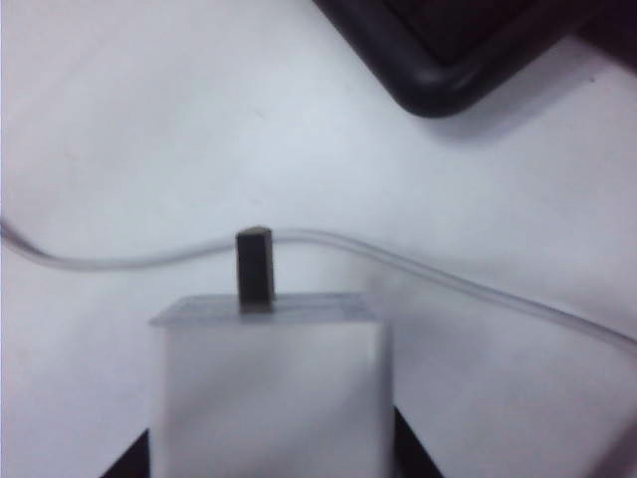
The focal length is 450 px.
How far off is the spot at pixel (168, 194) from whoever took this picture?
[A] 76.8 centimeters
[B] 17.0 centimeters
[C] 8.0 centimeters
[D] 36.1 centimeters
B
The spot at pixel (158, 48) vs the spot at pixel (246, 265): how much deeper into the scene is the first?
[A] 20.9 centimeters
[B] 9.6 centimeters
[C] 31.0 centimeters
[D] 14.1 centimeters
B
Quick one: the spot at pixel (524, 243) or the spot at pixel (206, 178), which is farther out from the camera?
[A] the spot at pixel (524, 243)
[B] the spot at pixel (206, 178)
B
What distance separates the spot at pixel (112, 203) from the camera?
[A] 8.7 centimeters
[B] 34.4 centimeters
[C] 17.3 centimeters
C
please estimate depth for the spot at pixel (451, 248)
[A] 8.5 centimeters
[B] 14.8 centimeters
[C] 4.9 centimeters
B
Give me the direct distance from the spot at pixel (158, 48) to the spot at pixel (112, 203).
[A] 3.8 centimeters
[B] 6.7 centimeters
B
